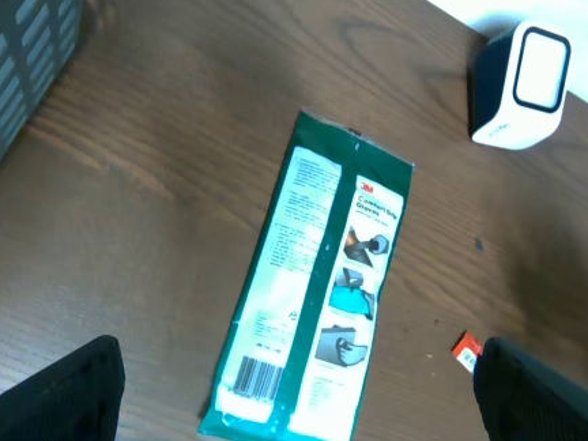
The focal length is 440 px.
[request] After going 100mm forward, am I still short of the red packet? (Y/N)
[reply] Y.
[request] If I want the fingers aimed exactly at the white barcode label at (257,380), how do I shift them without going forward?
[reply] Shift it 32mm to the left and 219mm down.
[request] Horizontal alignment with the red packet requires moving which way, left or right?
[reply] Confirmed: right.
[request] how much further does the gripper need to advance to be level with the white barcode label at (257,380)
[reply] About 194mm along the axis.
